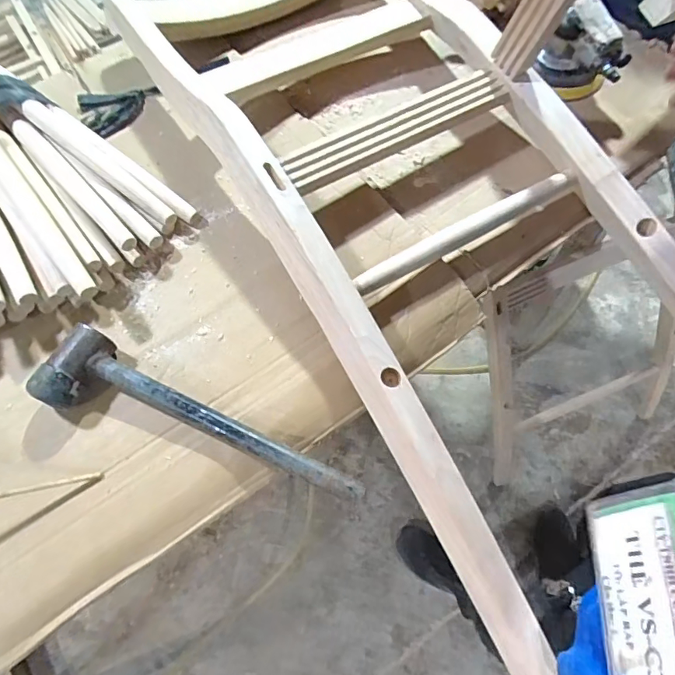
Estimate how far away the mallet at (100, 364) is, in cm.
45.1
